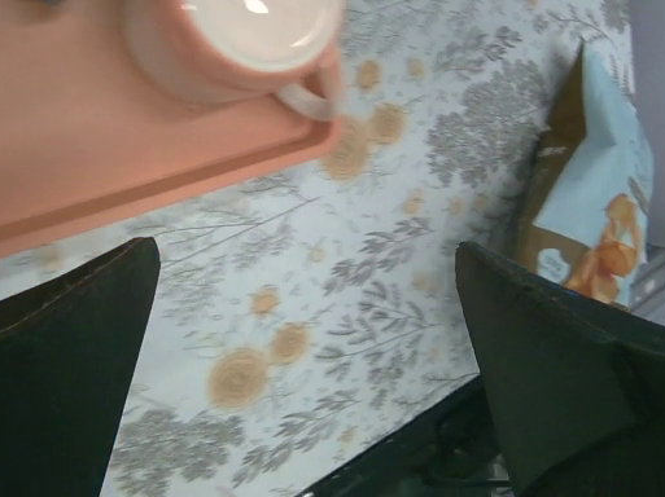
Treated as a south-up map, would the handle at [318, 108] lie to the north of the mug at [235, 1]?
Yes.
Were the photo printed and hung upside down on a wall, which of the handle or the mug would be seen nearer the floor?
The mug.
